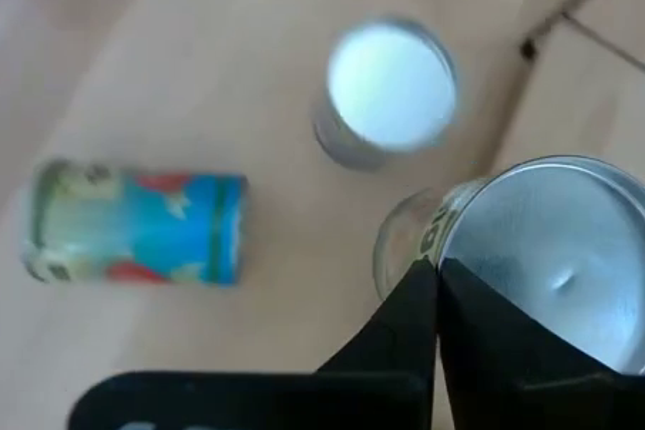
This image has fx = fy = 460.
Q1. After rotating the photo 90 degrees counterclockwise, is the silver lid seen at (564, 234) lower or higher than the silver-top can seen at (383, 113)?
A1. higher

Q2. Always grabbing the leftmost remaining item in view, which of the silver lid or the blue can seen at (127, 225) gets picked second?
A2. the silver lid

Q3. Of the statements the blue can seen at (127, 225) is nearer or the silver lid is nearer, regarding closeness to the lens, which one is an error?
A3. the blue can is nearer

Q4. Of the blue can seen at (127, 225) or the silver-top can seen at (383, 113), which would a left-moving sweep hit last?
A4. the blue can

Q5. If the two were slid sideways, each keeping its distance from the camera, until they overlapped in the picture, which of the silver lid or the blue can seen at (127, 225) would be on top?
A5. the silver lid

